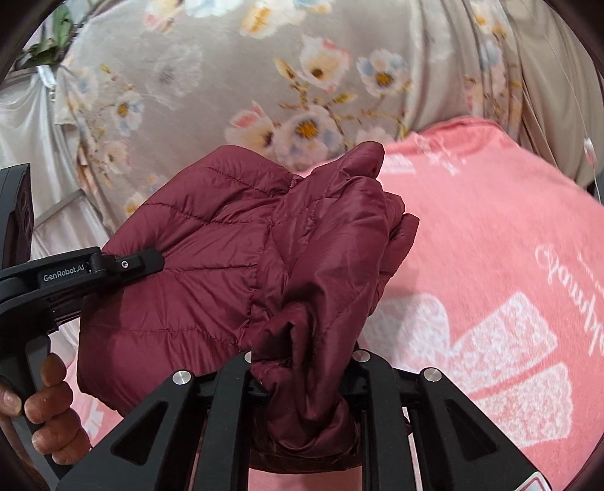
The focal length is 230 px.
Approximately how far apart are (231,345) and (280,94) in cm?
67.1

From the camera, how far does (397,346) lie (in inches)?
8.77

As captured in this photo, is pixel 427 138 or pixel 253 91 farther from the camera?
pixel 427 138

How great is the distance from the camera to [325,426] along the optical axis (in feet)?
0.204

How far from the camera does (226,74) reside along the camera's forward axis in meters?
0.493

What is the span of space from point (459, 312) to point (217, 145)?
743 millimetres

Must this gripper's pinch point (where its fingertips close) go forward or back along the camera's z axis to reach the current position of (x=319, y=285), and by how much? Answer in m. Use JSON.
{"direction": "back", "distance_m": 0.039}

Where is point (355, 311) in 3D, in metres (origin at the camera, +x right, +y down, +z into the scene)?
(0.019, 0.021, 0.083)

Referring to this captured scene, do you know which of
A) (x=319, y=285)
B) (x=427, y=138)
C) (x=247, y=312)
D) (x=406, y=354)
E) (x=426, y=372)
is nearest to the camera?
(x=426, y=372)

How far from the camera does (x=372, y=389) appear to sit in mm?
62

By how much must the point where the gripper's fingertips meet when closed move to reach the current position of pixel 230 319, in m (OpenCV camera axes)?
(-0.047, 0.005, 0.010)

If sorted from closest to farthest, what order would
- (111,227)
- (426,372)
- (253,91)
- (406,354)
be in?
(426,372)
(406,354)
(253,91)
(111,227)

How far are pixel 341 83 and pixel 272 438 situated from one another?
0.771 m

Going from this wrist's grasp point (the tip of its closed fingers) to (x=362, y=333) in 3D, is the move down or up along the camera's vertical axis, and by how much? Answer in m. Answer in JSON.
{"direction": "down", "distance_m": 0.056}

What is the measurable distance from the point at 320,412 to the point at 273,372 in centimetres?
2.2

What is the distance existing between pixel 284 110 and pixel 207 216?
57.9cm

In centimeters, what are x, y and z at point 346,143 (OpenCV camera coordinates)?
(14.5, -37.1, 72.1)

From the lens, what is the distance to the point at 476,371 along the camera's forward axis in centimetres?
15.8

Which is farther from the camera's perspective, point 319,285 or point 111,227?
point 111,227

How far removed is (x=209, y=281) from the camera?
15.2cm

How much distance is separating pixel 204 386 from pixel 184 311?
3.08 inches

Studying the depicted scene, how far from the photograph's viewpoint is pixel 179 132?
60.0 centimetres

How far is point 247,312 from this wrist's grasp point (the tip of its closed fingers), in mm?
38

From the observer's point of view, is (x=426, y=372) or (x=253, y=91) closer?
(x=426, y=372)

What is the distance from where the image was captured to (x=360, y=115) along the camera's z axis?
63.5 centimetres

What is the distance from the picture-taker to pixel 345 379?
74 millimetres

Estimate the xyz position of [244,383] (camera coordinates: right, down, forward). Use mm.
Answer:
(-20, 43, 67)
